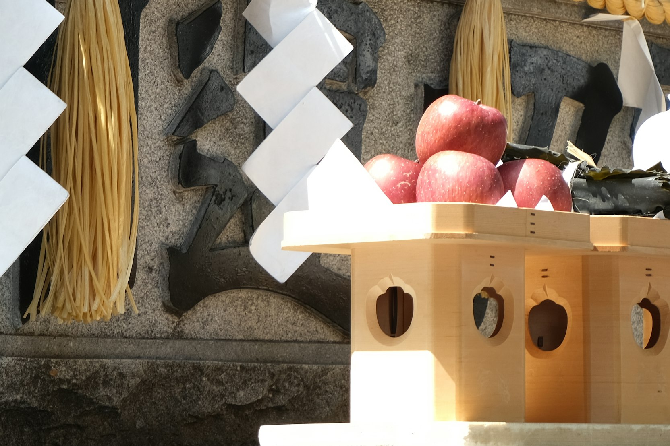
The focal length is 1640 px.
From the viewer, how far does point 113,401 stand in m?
2.33

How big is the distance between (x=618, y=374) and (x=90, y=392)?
28.9 inches

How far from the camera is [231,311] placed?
8.05 ft

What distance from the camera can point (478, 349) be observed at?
1.98m

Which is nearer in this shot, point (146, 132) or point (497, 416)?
point (497, 416)

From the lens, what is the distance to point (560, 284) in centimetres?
214

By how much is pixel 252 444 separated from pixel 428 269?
62cm

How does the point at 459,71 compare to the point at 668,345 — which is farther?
the point at 459,71

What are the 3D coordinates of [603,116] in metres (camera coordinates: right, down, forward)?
(0.46, -0.18, 2.82)

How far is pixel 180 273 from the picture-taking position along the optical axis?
7.83 feet

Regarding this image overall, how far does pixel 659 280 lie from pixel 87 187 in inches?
30.5

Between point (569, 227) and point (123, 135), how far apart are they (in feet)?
2.12

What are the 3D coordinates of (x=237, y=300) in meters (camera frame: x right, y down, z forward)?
(-0.15, 0.11, 2.46)

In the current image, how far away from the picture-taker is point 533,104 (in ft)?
8.99

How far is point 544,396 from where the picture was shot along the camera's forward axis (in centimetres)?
214

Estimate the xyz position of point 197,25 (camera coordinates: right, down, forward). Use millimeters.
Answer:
(-203, -291, 2418)

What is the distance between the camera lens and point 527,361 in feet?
7.01

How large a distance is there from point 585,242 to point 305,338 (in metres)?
0.64

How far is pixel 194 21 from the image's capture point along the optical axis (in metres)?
2.42

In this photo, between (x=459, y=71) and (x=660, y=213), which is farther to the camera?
(x=459, y=71)

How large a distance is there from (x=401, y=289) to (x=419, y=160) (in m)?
0.20
